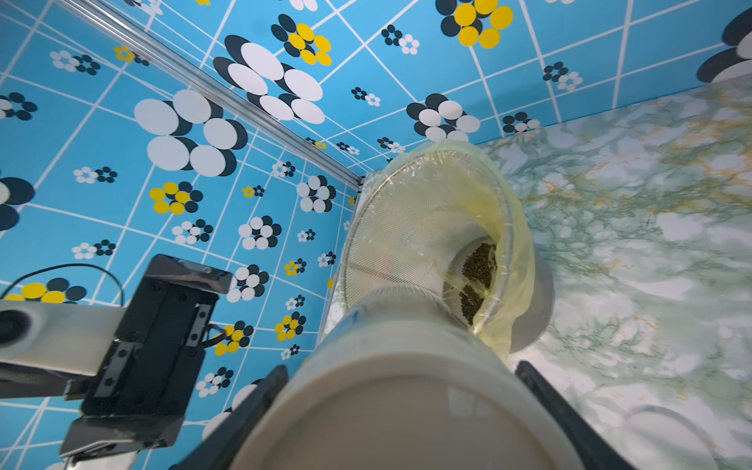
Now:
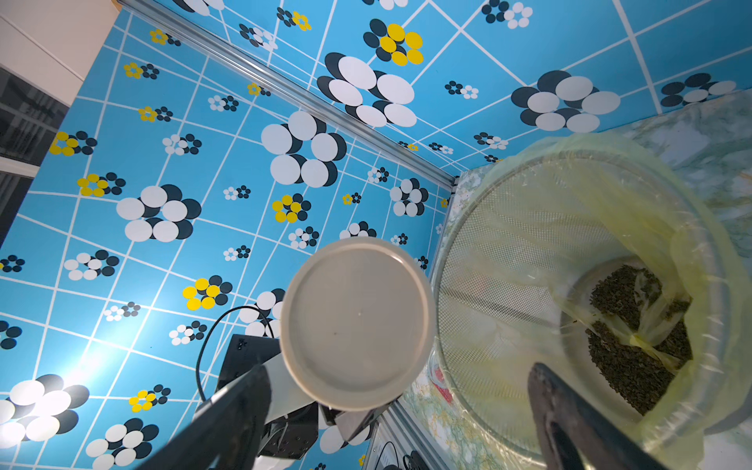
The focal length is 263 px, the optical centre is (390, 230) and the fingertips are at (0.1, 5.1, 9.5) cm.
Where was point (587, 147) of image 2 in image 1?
[450, 148]
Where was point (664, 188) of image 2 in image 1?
[488, 174]
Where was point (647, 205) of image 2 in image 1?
[481, 186]
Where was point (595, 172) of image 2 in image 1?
[455, 165]
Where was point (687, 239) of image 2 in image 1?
[497, 204]
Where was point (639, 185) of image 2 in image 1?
[477, 173]
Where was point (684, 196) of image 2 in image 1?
[497, 180]
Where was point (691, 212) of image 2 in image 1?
[499, 188]
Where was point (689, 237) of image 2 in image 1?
[498, 202]
